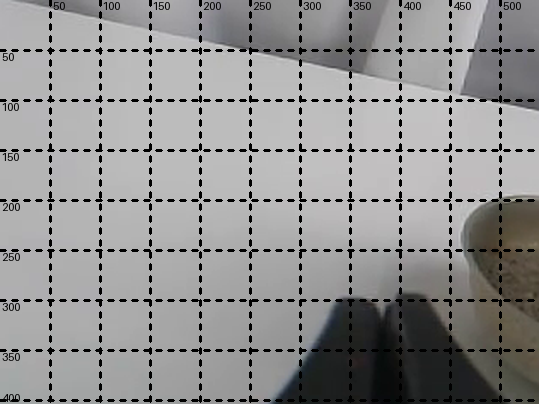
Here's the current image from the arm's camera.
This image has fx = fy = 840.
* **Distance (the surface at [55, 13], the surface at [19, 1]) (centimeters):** 4.7
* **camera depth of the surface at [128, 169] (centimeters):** 51.2
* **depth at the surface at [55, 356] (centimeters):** 37.9
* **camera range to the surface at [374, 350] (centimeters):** 10.0
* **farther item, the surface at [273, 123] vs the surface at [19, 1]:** surface at [19, 1]
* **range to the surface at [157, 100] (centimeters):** 59.3
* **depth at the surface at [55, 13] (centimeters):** 69.1
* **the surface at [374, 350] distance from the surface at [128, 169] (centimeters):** 42.5
